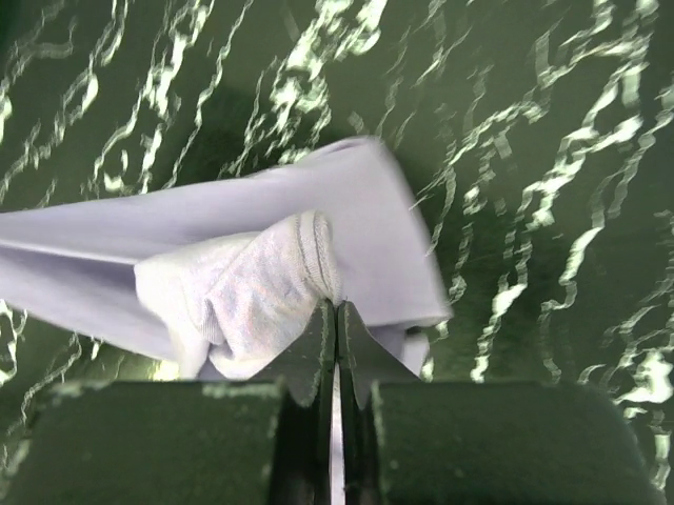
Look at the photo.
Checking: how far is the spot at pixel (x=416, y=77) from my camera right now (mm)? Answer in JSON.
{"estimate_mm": 324}

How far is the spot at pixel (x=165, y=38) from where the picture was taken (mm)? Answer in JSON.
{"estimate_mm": 332}

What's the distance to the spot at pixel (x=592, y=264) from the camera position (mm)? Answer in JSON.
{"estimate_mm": 312}

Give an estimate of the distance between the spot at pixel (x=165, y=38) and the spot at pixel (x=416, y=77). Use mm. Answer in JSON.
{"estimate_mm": 205}

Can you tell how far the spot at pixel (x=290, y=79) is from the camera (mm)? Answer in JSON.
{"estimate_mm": 327}

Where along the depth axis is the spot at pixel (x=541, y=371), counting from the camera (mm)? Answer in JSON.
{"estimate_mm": 309}

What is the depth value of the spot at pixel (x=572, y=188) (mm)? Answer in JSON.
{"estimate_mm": 316}

